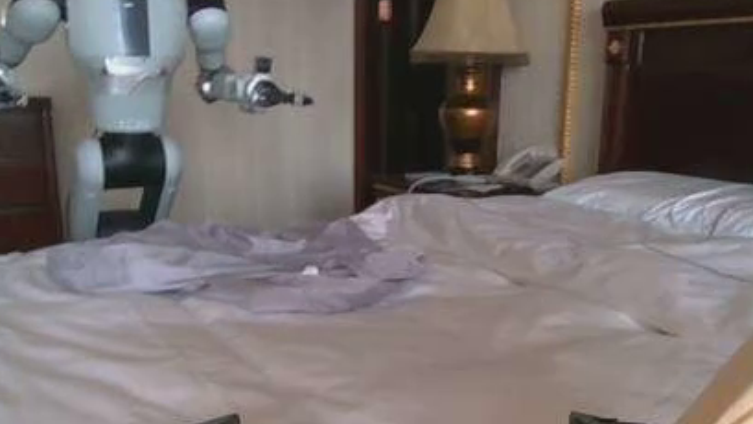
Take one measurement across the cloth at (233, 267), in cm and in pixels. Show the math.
True size ≈ 61.2 cm
Endpoints: (50, 269), (420, 265)
Size in the image = √((420 − 50)² + (269 − 265)²) = 370 px
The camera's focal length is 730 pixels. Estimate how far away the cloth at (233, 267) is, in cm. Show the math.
Depth = focal length × true size / size in the image = 730 × 61.2 / 370 = 120.7 cm
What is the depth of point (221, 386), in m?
0.800
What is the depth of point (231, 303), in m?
1.091
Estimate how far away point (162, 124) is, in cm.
192.3
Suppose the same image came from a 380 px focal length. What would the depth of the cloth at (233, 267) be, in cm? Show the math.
Depth = focal length × true size / size in the image = 380 × 61.2 / 370 = 62.9 cm
